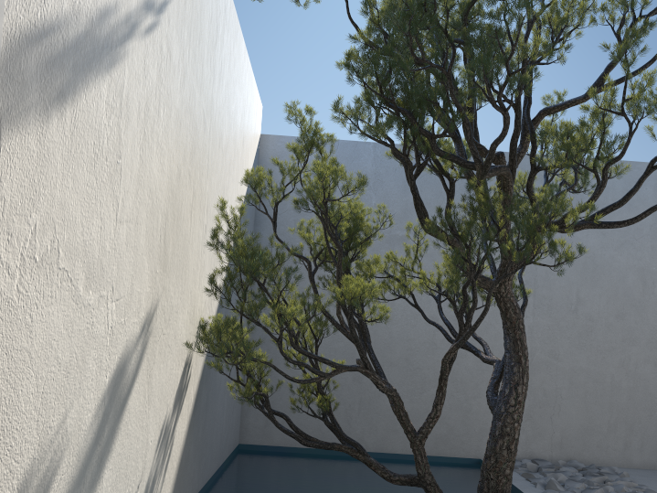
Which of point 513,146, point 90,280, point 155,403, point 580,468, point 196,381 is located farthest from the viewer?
point 580,468

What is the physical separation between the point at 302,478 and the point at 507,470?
2081mm

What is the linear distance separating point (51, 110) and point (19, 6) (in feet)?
0.94

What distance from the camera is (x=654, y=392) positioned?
23.2ft

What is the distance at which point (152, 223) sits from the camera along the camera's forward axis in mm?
3192

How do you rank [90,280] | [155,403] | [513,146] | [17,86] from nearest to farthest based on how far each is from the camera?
[17,86], [90,280], [155,403], [513,146]

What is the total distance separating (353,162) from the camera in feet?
24.0

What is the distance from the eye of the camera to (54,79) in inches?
80.5

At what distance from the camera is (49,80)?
2.01 meters

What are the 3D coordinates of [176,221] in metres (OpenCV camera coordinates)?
(-0.68, -0.11, 3.69)

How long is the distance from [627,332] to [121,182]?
5642 mm

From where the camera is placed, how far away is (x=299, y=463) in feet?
21.1

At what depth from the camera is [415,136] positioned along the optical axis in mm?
3691

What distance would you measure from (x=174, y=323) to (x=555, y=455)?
14.8 ft

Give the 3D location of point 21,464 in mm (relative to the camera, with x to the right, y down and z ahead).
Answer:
(-735, 520, 1916)

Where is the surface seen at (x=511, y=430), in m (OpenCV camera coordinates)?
(0.94, 0.94, 4.07)

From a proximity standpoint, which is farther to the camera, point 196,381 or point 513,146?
point 196,381

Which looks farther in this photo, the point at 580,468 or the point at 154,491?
the point at 580,468

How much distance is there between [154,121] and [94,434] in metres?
1.24

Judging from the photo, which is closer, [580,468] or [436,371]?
[580,468]

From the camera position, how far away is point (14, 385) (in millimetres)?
1855

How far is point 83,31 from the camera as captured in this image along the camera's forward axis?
7.40 feet

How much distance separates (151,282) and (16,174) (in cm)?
143
